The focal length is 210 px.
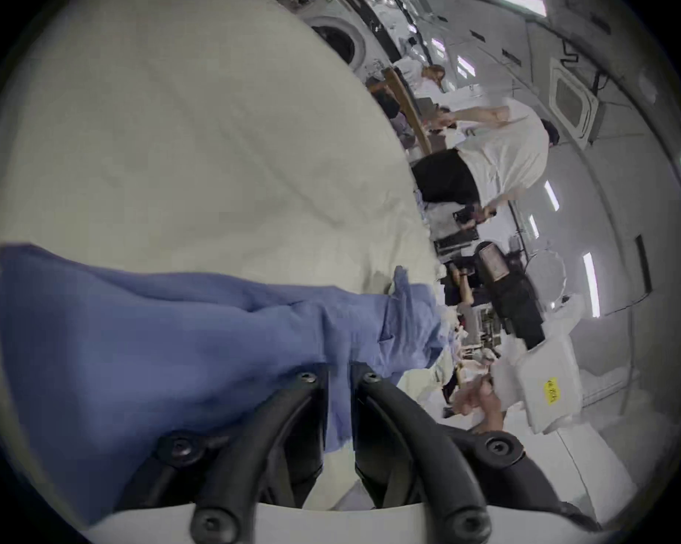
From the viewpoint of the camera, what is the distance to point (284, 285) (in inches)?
5.14

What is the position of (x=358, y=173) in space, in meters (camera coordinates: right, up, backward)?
(0.027, 0.147, -0.290)

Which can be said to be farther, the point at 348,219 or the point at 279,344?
the point at 348,219

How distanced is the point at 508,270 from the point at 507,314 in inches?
1.86

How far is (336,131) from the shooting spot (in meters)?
0.255

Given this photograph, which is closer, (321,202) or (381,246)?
(321,202)

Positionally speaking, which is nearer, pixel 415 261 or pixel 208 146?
pixel 208 146

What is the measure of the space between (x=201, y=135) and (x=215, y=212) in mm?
52

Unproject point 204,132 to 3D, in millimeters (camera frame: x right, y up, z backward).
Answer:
(-82, 85, -91)

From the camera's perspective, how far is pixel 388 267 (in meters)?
0.315

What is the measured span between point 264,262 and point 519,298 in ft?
0.723

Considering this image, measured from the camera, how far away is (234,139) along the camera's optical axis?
111mm

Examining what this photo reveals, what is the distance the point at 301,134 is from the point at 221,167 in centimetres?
11.3

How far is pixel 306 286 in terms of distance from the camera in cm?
14.7

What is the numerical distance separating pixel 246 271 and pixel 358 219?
17.6cm

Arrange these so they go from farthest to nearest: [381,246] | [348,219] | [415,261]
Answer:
[415,261], [381,246], [348,219]

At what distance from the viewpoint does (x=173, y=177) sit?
7.7 cm

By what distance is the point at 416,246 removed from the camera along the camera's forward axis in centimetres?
55.9

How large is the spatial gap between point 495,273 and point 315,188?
0.199m

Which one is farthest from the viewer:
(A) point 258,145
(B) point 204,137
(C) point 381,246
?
(C) point 381,246

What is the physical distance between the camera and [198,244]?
88 mm

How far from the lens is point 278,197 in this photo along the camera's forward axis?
14.2 centimetres

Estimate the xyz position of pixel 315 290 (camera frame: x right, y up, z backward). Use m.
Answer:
(-0.018, -0.014, -0.151)
